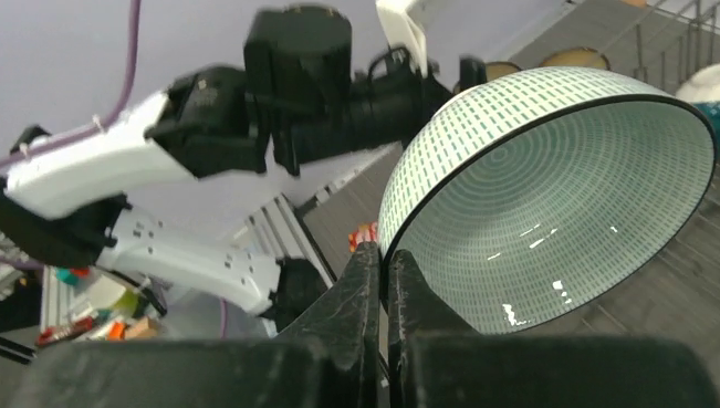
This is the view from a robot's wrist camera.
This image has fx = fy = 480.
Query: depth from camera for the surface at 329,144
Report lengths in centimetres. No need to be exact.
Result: 37 centimetres
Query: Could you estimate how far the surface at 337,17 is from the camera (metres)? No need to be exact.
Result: 0.32 metres
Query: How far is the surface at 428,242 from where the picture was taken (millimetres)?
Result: 175 millimetres
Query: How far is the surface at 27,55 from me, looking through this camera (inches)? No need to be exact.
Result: 25 inches
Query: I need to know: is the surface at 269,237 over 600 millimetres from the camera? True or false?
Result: True
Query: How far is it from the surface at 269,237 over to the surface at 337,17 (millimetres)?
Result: 624 millimetres
